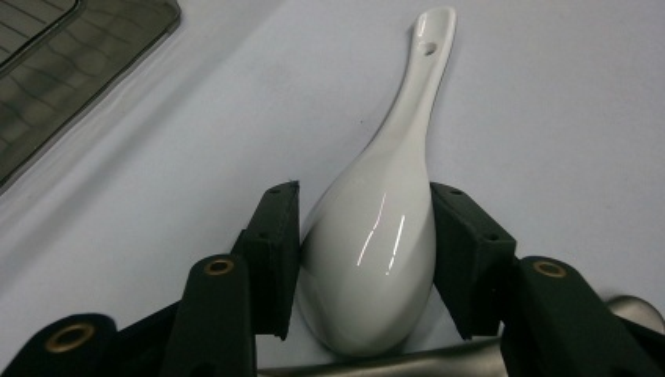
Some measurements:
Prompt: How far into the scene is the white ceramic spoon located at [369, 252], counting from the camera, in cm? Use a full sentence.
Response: The white ceramic spoon located at [369, 252] is at a depth of 7.7 cm.

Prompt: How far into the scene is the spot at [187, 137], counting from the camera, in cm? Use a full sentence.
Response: The spot at [187, 137] is at a depth of 13.3 cm.

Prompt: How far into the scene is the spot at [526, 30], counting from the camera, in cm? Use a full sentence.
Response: The spot at [526, 30] is at a depth of 14.8 cm.

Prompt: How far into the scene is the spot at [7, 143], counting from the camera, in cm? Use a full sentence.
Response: The spot at [7, 143] is at a depth of 12.1 cm.

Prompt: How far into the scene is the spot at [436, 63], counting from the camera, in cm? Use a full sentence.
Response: The spot at [436, 63] is at a depth of 13.7 cm.

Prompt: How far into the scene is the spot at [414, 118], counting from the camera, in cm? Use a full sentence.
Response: The spot at [414, 118] is at a depth of 11.5 cm.

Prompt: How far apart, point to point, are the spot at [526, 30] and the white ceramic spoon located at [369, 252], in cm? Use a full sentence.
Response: The real-world distance between the spot at [526, 30] and the white ceramic spoon located at [369, 252] is approximately 13.4 cm.

